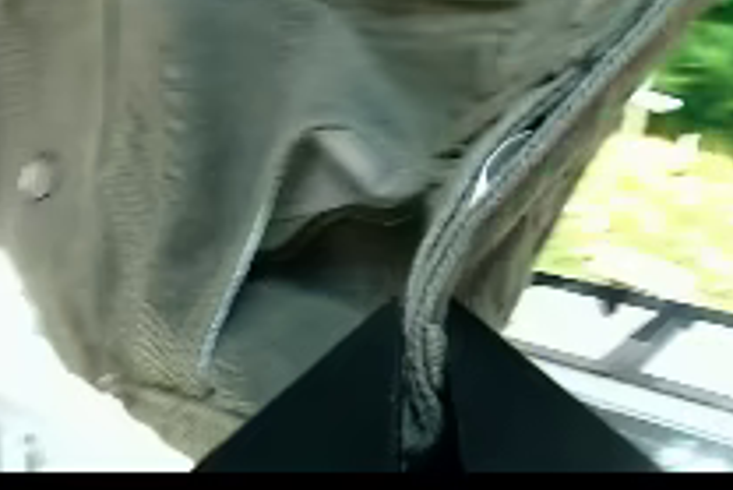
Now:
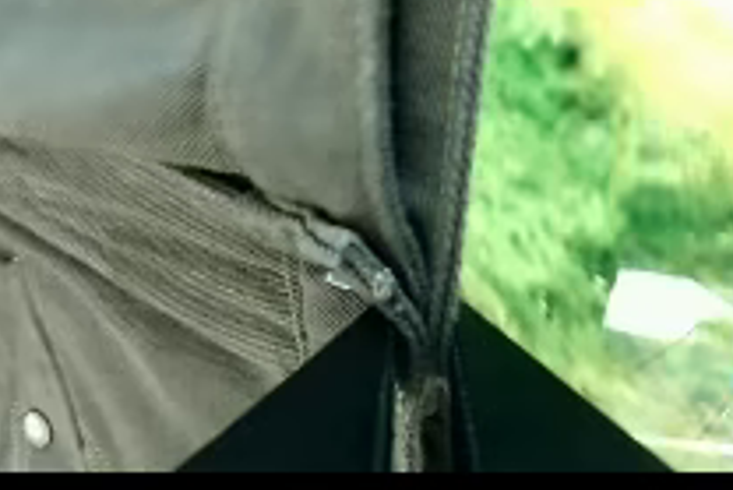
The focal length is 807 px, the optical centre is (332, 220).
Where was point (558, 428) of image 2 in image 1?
on the gripper
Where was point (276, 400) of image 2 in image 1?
on the gripper
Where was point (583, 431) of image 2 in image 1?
on the gripper
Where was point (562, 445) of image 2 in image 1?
on the gripper
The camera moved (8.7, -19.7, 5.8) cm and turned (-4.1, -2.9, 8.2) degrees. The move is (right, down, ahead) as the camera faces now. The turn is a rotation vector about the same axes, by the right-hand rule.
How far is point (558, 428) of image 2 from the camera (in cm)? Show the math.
In image 1: it moves with the camera, so can't triangulate
Estimated depth ≈ 10.9 cm
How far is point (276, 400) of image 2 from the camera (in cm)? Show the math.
In image 1: it moves with the camera, so can't triangulate
Estimated depth ≈ 11.8 cm
